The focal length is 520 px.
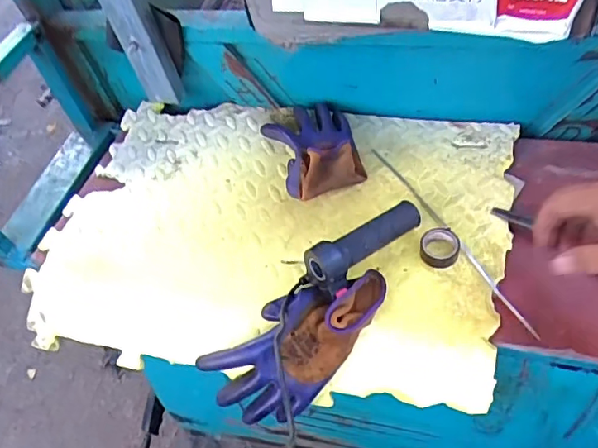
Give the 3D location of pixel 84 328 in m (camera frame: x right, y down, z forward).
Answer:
(-0.267, 0.131, 0.663)

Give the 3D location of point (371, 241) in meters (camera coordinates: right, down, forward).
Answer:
(0.081, 0.020, 0.575)

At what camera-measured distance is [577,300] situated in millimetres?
554

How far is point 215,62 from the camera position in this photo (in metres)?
0.740

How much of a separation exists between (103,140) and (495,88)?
0.592 meters

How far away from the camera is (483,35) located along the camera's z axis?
58.8 cm

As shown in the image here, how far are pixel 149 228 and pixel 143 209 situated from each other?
3.6 centimetres

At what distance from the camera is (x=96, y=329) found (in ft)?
2.167

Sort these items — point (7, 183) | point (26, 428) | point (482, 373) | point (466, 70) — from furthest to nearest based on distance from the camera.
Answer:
point (7, 183), point (26, 428), point (466, 70), point (482, 373)

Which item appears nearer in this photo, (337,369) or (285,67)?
(337,369)

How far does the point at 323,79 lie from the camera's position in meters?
0.714

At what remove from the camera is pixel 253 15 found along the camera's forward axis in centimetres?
64.0

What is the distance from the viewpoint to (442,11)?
0.569 meters

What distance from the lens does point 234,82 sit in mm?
762

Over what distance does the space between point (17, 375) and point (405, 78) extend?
127.5 centimetres

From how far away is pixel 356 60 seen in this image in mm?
675

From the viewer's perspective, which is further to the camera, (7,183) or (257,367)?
(7,183)

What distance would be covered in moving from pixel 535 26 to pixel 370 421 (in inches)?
21.54

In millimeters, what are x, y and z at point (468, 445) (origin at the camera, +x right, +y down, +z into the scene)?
(229, 299, 699)

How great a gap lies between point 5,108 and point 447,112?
1.820m

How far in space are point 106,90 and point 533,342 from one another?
2.384ft

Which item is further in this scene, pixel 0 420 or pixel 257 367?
pixel 0 420

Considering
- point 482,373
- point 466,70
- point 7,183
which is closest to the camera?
point 482,373
